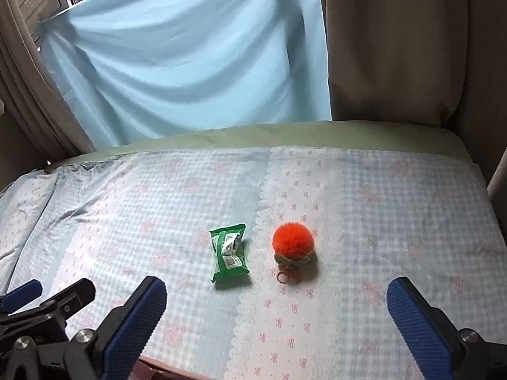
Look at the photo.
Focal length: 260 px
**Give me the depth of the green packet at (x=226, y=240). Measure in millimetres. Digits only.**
490

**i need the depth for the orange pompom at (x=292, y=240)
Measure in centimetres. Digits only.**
43.4

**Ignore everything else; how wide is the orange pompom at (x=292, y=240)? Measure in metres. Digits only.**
0.072

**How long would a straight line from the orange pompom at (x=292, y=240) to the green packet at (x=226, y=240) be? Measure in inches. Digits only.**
5.3

